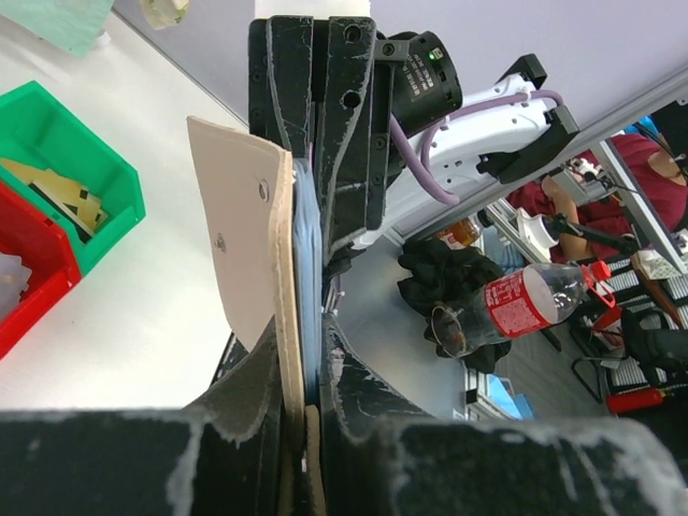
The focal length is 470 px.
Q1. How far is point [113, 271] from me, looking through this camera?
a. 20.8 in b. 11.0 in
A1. a

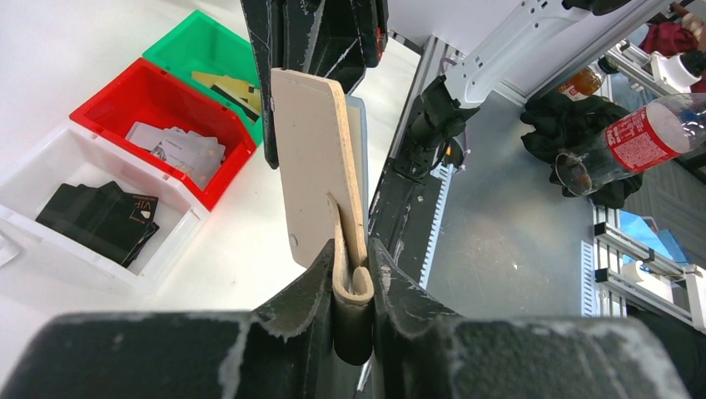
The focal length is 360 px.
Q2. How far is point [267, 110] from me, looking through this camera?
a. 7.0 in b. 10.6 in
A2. a

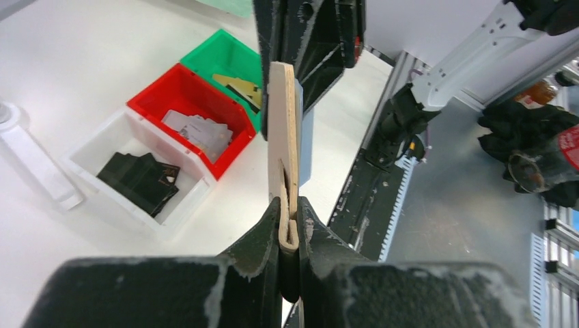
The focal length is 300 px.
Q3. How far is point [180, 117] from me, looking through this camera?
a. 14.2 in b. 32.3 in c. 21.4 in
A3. c

